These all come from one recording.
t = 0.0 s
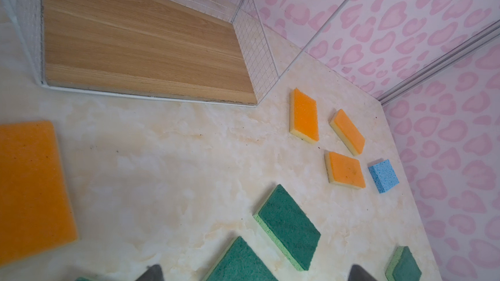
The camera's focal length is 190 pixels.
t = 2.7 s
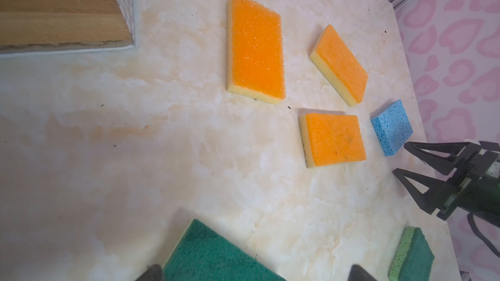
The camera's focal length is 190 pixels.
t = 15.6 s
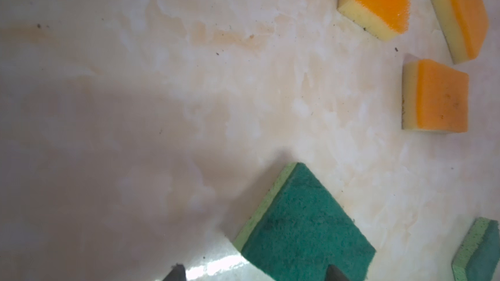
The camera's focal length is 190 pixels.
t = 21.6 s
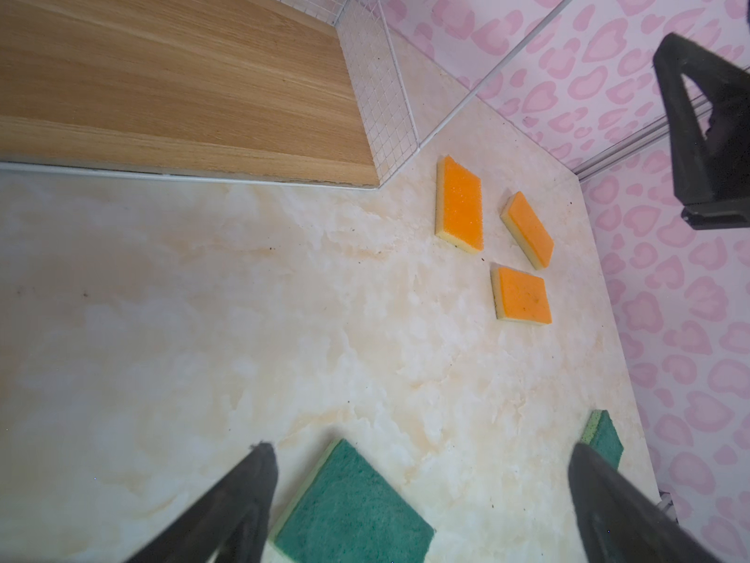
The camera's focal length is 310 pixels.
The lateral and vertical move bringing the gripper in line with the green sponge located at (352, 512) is five centimetres left and sixteen centimetres down.
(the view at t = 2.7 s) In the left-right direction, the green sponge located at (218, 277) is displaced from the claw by three centimetres left.
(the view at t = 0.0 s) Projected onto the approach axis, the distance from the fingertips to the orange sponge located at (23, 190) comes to eight centimetres.
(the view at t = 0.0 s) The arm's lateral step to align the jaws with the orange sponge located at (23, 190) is twenty centimetres left.
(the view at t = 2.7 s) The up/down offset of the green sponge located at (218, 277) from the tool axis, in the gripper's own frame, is seven centimetres down.
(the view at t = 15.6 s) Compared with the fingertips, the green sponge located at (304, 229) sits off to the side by four centimetres right.
